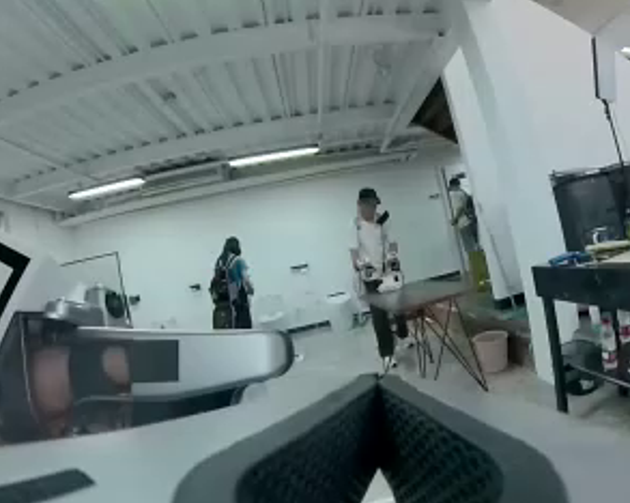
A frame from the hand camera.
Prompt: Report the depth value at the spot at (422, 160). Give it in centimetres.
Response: ~510.8cm

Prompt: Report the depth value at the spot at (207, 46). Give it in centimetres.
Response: ~224.4cm

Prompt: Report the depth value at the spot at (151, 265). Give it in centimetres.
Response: ~497.2cm

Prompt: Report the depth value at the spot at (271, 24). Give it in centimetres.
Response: ~223.2cm

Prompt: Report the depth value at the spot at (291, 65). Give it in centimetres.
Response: ~281.6cm

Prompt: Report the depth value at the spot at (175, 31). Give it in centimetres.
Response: ~212.0cm

